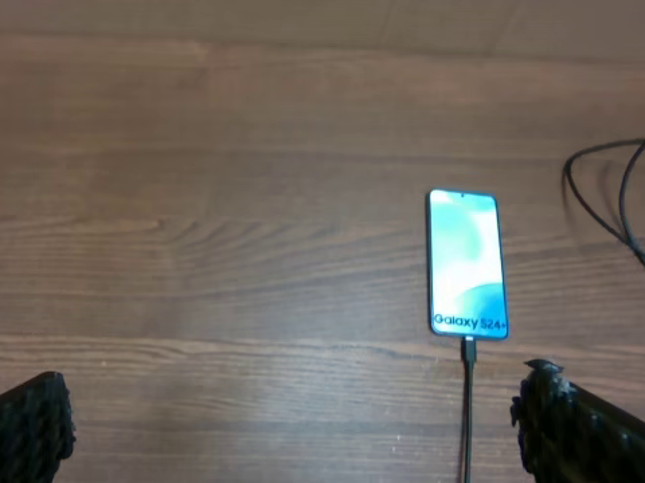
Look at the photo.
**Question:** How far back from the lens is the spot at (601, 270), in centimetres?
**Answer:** 48.8 cm

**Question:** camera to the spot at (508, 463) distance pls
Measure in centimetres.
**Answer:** 40.0 cm

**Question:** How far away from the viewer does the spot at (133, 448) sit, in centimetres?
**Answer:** 35.9 cm

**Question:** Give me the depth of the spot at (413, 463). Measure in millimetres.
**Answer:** 389 mm

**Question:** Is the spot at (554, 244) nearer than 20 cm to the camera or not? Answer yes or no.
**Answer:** no

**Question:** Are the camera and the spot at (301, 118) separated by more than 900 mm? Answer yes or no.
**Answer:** no

